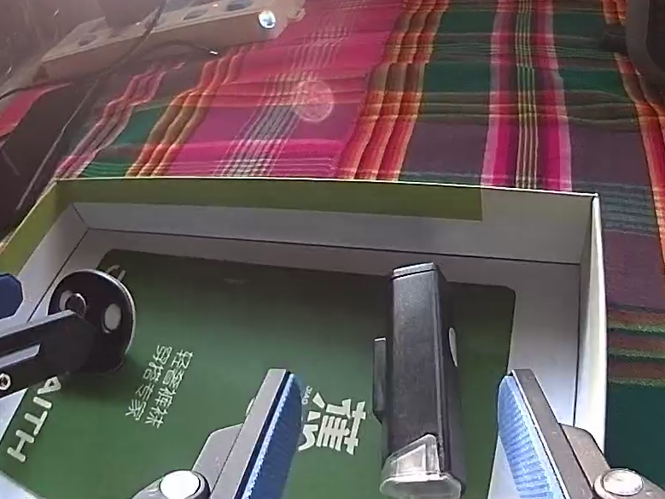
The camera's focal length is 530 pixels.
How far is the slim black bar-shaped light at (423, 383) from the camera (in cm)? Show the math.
True span: about 2.1 cm
Opposite edges: (380, 386), (458, 381)
Span in the image = sqrt((458 - 380)^2 + (386 - 381)^2) = 78 px
Distance = focal length * true span / span in the image = 530 * 2.1 / 78 = 14.3 cm
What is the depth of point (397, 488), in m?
0.124
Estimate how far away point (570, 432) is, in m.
0.092
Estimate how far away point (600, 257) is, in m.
0.140
